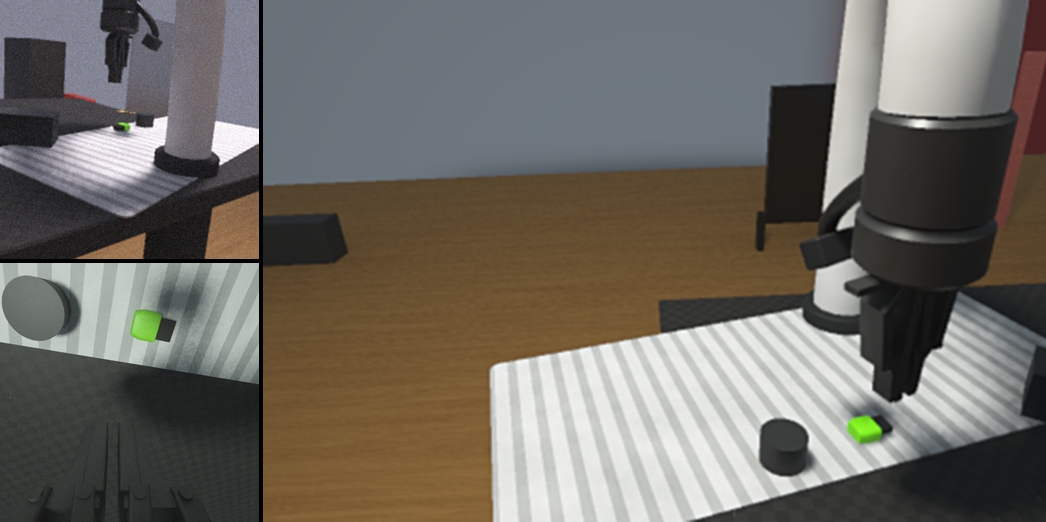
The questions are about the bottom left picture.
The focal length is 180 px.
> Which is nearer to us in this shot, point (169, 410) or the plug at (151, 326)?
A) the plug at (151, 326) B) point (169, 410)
A
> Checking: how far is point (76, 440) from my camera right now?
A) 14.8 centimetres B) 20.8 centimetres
B
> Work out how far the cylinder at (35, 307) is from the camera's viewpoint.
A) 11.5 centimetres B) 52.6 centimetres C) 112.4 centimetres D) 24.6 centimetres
A
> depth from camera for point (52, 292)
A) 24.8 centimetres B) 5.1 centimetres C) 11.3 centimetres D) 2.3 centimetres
C
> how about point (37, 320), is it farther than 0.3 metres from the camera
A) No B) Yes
A
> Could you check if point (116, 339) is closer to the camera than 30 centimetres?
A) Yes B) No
A
